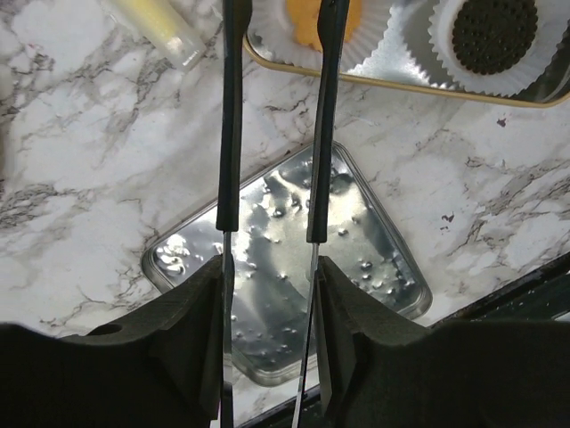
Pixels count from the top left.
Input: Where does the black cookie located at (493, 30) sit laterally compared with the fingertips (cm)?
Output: 13.1 right
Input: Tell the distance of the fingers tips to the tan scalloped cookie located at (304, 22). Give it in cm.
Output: 14.4
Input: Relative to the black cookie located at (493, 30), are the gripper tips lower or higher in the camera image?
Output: lower
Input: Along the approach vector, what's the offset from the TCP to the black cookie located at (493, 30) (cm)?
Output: 13.8
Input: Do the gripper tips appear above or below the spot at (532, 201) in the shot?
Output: below
